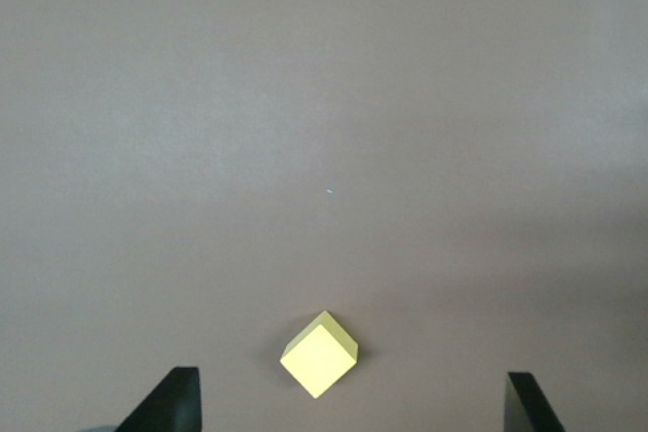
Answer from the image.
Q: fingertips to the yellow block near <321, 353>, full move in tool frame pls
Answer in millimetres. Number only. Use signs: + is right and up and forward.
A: [-63, -143, 403]
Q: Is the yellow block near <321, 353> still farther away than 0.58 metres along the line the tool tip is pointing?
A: No
